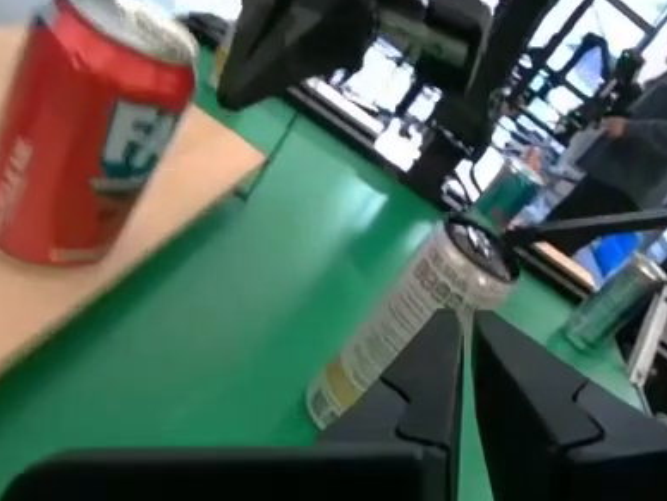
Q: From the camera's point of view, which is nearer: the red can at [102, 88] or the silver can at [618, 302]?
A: The red can
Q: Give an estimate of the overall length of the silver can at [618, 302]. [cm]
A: 14.9 centimeters
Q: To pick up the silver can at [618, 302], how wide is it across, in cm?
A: 5.9 centimeters
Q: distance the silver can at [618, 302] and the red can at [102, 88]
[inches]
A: 25.5 inches
